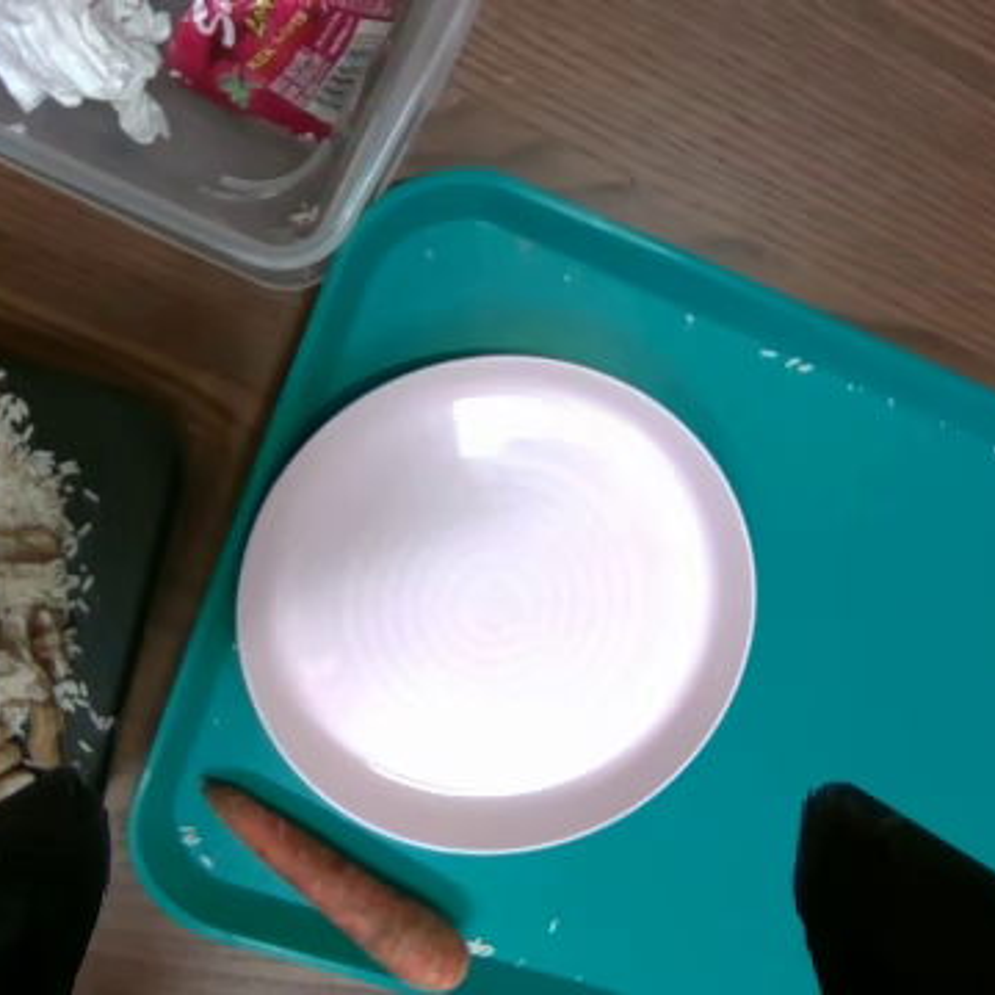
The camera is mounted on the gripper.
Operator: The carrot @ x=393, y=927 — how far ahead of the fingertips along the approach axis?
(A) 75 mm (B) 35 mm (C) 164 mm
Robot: (C) 164 mm
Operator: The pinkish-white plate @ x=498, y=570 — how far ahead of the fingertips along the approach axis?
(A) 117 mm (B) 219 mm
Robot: (B) 219 mm
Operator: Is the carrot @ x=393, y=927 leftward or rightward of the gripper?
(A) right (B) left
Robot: (B) left
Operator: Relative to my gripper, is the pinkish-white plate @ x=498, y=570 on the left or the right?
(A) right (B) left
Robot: (A) right
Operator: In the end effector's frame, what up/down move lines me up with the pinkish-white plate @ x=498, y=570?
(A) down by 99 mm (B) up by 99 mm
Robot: (A) down by 99 mm
